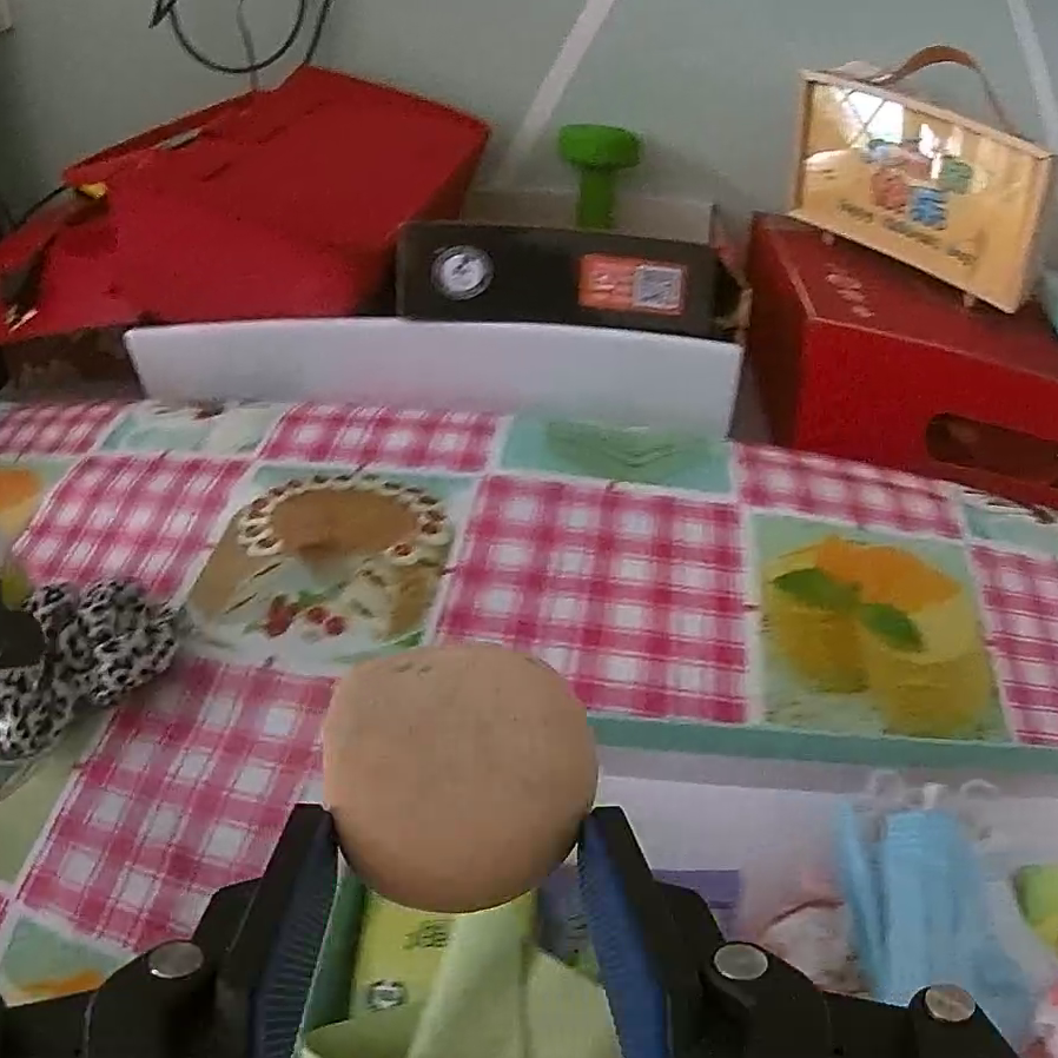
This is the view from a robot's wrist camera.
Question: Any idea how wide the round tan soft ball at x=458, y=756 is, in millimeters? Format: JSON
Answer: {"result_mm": 45}

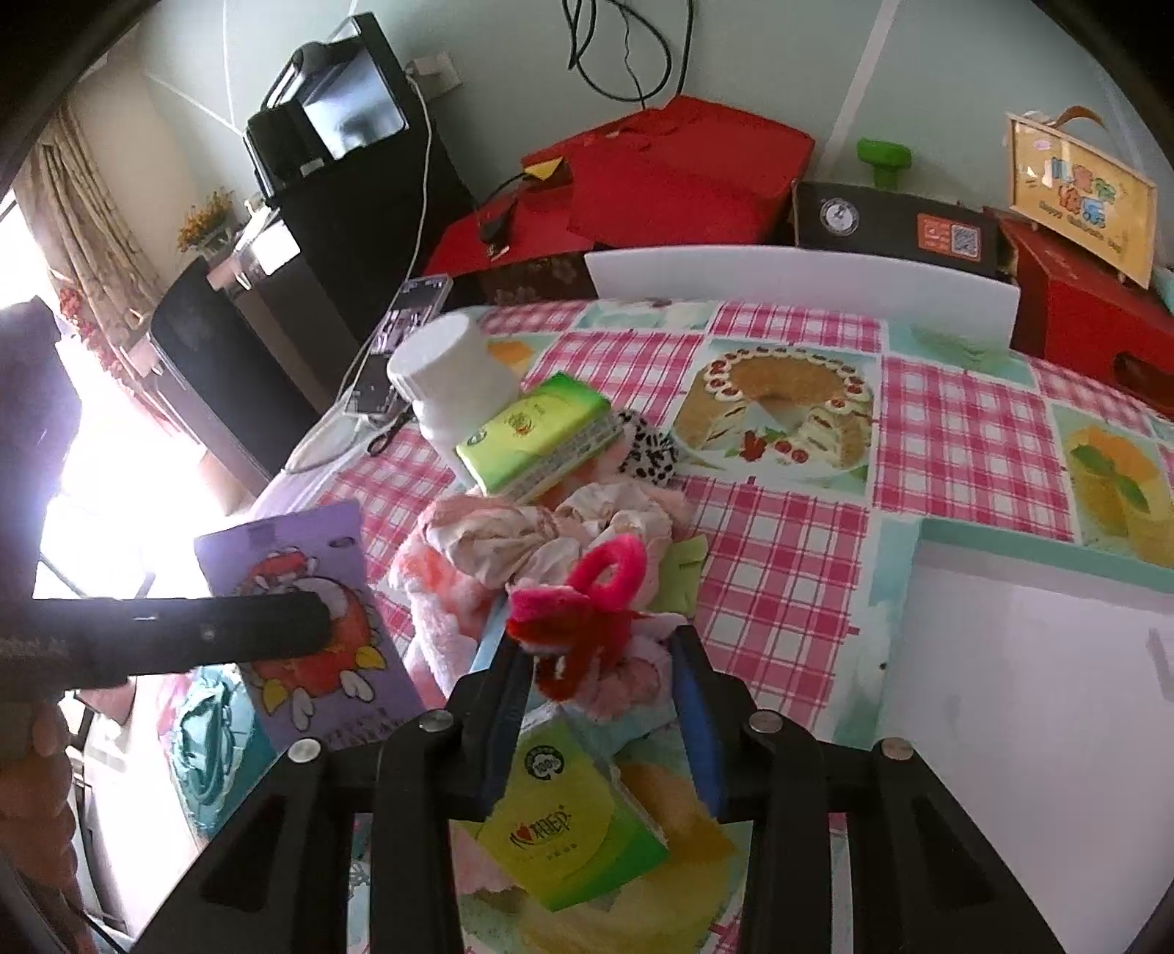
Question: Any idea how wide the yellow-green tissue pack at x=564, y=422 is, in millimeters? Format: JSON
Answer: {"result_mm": 62}

